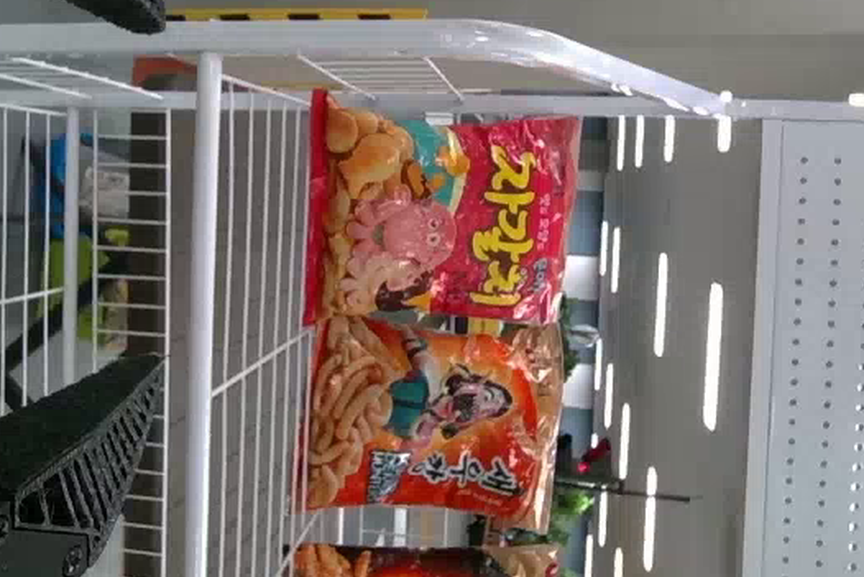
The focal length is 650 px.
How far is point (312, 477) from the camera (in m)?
0.49
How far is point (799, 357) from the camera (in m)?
0.50
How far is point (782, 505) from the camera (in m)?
0.51
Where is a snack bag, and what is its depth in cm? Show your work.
Position in the image: (442, 219)
Edges: (311, 207), (569, 217)
Size in the image = sqrt((569 - 311)^2 + (217 - 207)^2) = 258 px
Physical size: about 20.3 cm
Distance = focal length * physical size / size in the image = 650 * 20.3 / 258 = 51.1 cm
